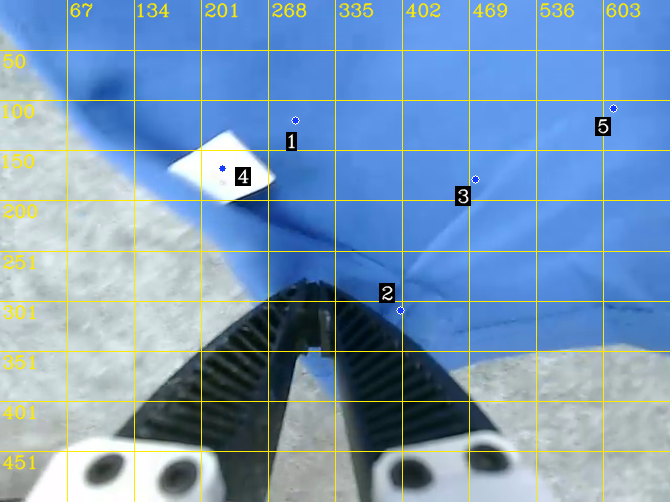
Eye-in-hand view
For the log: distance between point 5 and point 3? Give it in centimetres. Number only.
3.6
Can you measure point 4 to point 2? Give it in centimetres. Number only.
7.0
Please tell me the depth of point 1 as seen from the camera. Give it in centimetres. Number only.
12.8
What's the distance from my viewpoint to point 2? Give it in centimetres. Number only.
15.1
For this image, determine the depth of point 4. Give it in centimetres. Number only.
13.2
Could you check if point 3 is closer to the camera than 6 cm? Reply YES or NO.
NO
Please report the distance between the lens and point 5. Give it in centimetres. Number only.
11.8
